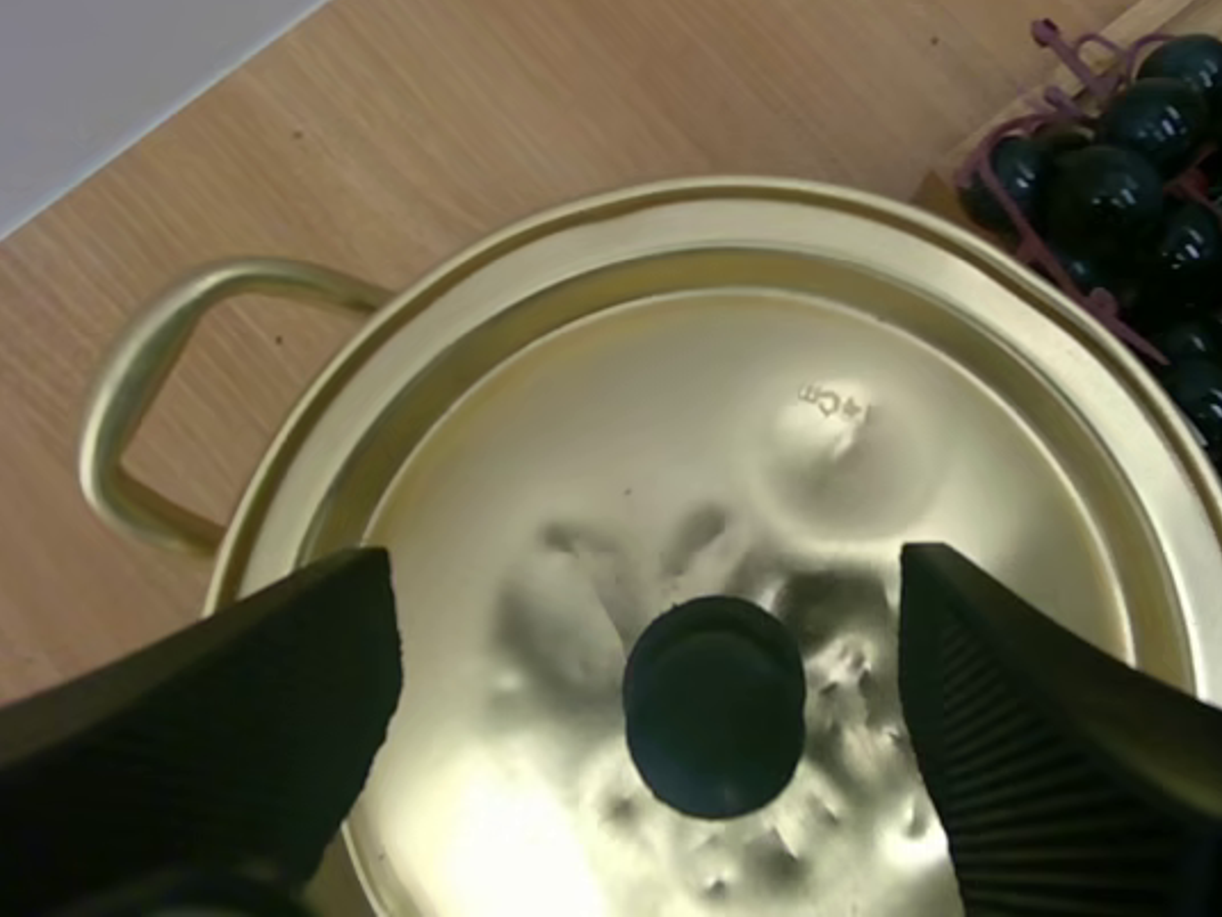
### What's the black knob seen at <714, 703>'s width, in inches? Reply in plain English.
The black knob seen at <714, 703> measures 0.9 in across.

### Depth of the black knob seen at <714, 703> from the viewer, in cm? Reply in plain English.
The camera sees the black knob seen at <714, 703> at a depth of 11.4 cm.

